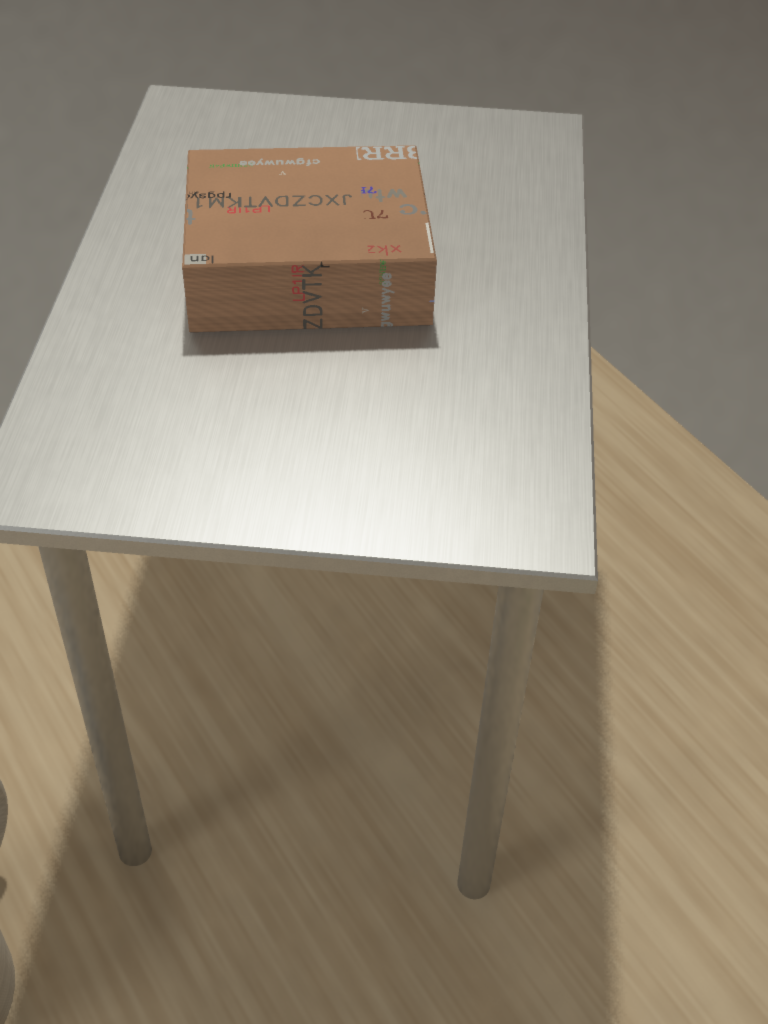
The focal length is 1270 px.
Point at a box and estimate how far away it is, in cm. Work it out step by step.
Location: (307, 239)
Endpoints: (183, 241), (432, 236)
Size in the image = √((432 − 183)² + (241 − 236)²) = 249 px
True size ≈ 8.4 cm
Depth = focal length × true size ÷ size in the image = 1270 × 8.4 ÷ 249 = 42.8 cm
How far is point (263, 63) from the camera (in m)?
2.60
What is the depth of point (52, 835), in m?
0.57
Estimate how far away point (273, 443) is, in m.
0.40
